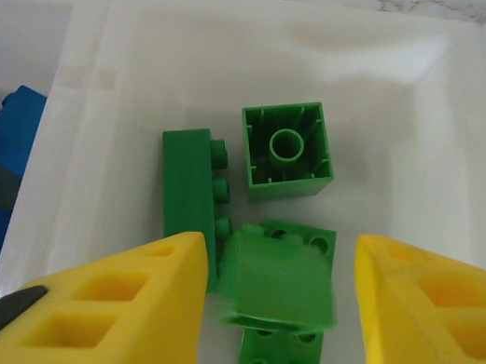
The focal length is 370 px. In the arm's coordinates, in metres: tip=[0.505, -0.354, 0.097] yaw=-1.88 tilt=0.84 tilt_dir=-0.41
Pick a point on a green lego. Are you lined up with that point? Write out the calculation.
Green lego: pixel (288, 158)
Spot straight below the gripper: (271, 254)
Error right in the picture ≈ 0.006 m
Error up in the picture ≈ 0.035 m
Picture right, in the arm's axes = (cos(yaw), sin(yaw)) = (cos(-1.88), sin(-1.88)) = (-0.304, -0.953)
Picture up, in the arm's axes = (-sin(yaw), cos(yaw)) = (0.953, -0.304)
Move = error right · picture right + error up · picture up = 0.006 · (-0.304, -0.953) + 0.035 · (0.953, -0.304) = (0.032, -0.016) m
Target = tip + move = (0.505, -0.354) + (0.032, -0.016) = (0.537, -0.370) m
Length of the move = √(0.032² + (-0.016)²) = 0.036 m
Lined up (within 0.02 m)? 0.036 ≥ 0.02, so no
